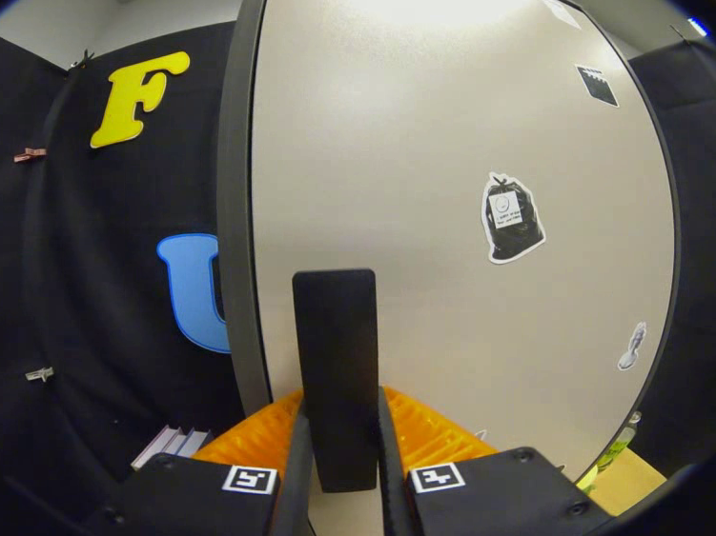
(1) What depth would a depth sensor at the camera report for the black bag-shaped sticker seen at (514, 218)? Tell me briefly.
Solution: Around 5.9 in.
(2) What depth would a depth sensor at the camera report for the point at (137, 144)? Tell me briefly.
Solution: Around 20.9 in.
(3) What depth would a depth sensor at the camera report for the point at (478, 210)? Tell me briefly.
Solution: Around 5.8 in.
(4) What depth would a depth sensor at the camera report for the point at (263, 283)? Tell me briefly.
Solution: Around 5.5 in.
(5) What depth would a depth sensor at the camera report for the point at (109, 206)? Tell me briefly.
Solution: Around 21.1 in.
